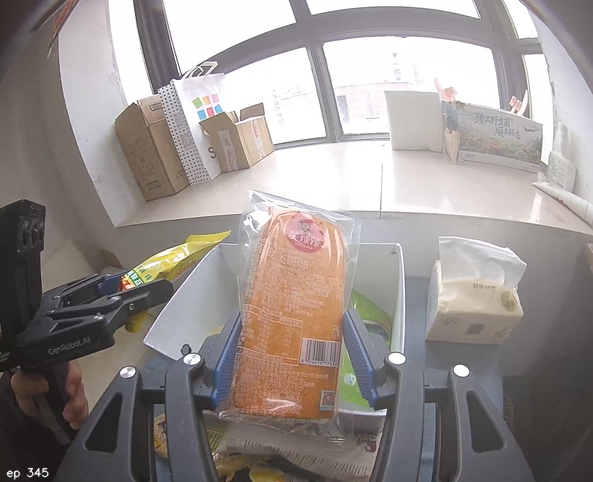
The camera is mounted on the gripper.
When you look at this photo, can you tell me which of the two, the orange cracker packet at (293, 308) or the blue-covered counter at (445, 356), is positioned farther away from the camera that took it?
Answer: The blue-covered counter
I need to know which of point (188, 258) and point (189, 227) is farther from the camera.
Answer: Point (189, 227)
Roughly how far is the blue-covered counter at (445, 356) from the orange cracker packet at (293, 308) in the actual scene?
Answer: 26.9 centimeters
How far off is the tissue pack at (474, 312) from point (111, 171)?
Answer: 109.7 centimeters
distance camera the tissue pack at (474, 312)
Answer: 20.2 centimeters
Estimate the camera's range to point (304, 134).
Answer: 82.8 centimeters
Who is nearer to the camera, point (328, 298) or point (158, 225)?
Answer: Point (328, 298)
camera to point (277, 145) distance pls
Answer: 87.4 centimeters
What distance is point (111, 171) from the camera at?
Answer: 63.8 centimeters
